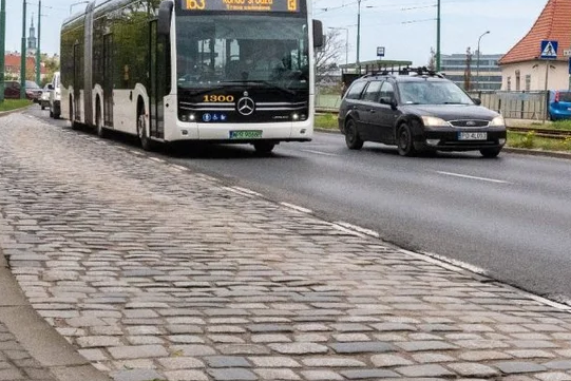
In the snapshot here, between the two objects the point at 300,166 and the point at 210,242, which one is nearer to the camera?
the point at 210,242

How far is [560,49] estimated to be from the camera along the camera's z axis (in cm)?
8027

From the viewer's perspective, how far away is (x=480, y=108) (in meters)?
24.0

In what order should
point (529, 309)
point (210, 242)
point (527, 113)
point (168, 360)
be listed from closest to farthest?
point (168, 360), point (529, 309), point (210, 242), point (527, 113)

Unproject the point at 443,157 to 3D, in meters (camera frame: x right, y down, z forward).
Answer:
(2.93, -0.61, 23.63)

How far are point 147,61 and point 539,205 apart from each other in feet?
35.7

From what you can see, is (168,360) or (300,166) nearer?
(168,360)

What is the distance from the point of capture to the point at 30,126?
3675 cm

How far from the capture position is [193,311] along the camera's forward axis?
7.08 meters

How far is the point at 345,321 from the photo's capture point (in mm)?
6928

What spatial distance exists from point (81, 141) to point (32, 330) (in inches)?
847

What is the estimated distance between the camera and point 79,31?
105 feet

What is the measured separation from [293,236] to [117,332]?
15.0 ft

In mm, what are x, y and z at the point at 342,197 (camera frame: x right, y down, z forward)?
(673, 88, 14985)

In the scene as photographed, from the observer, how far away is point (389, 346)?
629 centimetres

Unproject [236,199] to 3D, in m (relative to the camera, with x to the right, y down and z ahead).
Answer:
(-0.55, 0.11, 14.26)

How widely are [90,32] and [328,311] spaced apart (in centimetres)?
2390

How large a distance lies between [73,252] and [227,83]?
42.9 feet

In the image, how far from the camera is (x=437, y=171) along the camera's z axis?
19.5m

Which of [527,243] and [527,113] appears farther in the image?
[527,113]

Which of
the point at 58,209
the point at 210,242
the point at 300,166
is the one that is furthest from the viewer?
the point at 300,166

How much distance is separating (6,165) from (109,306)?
12.1m

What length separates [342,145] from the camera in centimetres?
2816
